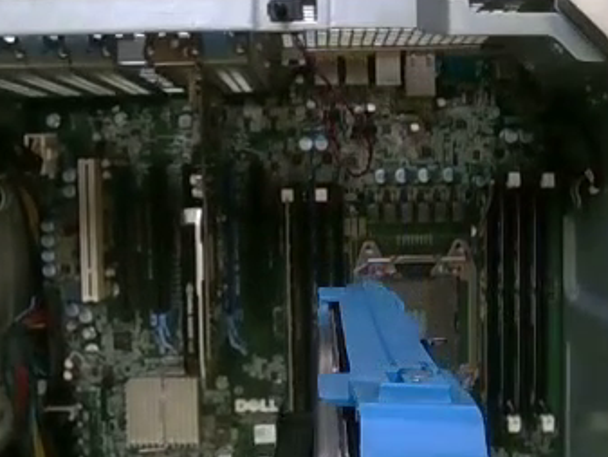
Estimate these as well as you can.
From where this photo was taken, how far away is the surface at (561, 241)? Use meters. 0.443 meters
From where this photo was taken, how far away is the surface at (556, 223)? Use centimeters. 44.1 centimeters
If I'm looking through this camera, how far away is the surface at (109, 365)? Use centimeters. 45.0 centimeters
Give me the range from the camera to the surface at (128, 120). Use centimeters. 44.4 centimeters
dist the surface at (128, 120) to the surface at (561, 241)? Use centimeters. 27.9 centimeters
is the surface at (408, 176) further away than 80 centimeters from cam no
